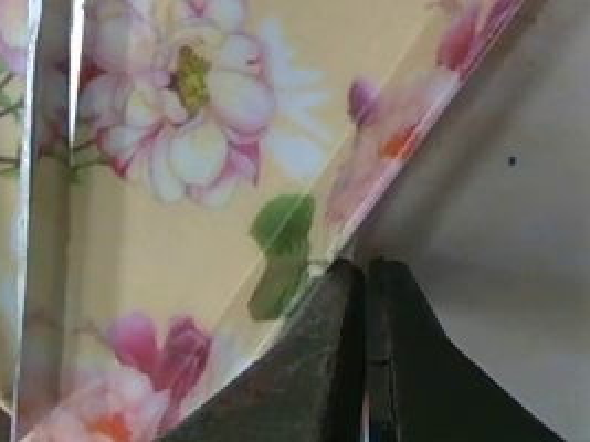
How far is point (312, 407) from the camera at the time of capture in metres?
0.090

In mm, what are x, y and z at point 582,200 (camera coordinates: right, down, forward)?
(42, -3, 136)

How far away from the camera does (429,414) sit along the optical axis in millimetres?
87

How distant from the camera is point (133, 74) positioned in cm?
15.6

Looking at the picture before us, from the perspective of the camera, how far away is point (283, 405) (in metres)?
0.090

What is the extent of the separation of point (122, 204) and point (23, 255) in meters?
0.020

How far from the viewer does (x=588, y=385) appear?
0.466 feet

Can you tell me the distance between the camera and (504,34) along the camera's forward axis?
134 millimetres

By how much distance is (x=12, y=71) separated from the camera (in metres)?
0.164

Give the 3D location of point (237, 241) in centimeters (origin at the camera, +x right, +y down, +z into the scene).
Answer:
(-0.9, 0.3, 15.8)

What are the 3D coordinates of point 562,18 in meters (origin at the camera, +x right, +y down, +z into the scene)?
(0.038, -0.029, 0.131)

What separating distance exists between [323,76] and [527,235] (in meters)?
0.039

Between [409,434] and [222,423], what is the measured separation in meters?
0.017

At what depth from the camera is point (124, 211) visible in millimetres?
163

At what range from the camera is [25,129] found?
0.162 m
